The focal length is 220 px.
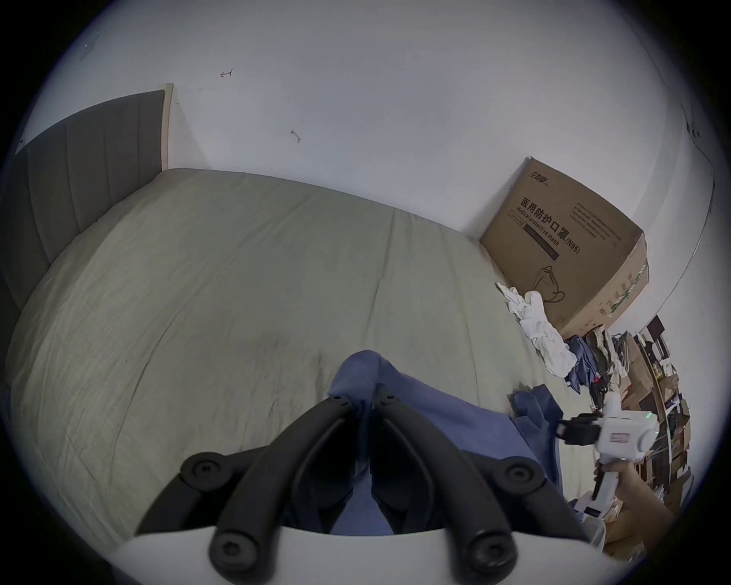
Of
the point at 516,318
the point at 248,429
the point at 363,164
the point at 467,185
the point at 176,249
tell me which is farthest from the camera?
the point at 467,185

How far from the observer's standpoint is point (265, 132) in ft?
1.921

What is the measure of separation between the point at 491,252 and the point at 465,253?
251 mm

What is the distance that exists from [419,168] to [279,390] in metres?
0.841

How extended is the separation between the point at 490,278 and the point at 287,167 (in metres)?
0.841

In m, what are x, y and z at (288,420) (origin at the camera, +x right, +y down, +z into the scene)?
(-0.088, 0.146, 0.212)

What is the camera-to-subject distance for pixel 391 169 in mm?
732

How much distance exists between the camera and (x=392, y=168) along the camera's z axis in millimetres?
727

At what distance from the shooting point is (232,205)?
0.472 m

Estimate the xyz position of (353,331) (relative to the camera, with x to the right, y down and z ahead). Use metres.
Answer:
(-0.019, 0.060, 0.334)

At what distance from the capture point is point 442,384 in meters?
0.315

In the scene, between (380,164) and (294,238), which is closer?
(294,238)

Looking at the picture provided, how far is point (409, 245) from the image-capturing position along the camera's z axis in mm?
614

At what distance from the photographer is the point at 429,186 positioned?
0.784 metres

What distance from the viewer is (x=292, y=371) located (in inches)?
10.10

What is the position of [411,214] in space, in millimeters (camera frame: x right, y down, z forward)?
(187, -318, 827)

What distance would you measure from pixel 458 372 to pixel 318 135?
0.820m

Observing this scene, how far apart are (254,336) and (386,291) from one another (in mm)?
256

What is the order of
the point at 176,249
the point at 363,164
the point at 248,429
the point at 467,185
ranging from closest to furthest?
1. the point at 248,429
2. the point at 176,249
3. the point at 363,164
4. the point at 467,185

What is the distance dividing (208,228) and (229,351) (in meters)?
0.313

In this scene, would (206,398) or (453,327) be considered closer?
(206,398)

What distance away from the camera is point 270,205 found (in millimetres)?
526

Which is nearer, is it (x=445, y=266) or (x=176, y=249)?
(x=176, y=249)
